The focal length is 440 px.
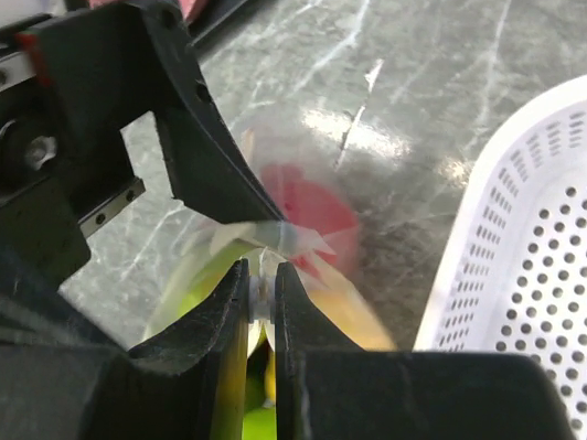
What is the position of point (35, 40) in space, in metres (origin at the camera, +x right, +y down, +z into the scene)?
(-0.088, -0.061, 0.143)

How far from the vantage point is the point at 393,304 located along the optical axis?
346 mm

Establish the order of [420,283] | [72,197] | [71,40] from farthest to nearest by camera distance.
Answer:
[420,283], [72,197], [71,40]

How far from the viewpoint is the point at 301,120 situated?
389mm

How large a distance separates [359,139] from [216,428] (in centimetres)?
31.6

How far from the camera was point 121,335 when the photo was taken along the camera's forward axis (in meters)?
0.499

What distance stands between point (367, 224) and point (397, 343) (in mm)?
97

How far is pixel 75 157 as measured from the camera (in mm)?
173

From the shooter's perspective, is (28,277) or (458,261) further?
(458,261)

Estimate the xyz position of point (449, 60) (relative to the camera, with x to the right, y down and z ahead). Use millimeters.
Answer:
(118, -121, 329)

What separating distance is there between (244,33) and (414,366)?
17.21 inches

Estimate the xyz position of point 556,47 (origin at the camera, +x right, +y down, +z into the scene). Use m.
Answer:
(0.178, -0.116, 0.296)

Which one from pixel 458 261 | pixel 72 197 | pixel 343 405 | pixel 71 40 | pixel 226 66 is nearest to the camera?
pixel 343 405

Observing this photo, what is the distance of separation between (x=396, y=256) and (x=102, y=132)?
24.1cm

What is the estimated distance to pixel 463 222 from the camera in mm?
240

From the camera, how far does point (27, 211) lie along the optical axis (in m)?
0.163

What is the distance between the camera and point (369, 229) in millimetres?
356

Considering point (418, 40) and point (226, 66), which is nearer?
point (418, 40)

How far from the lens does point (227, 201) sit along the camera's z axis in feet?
0.670

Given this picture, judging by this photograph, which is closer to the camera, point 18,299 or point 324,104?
point 18,299

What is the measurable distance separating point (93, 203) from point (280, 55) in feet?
0.850

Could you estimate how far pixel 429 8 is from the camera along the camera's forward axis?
1.104 ft

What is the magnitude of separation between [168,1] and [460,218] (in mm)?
180
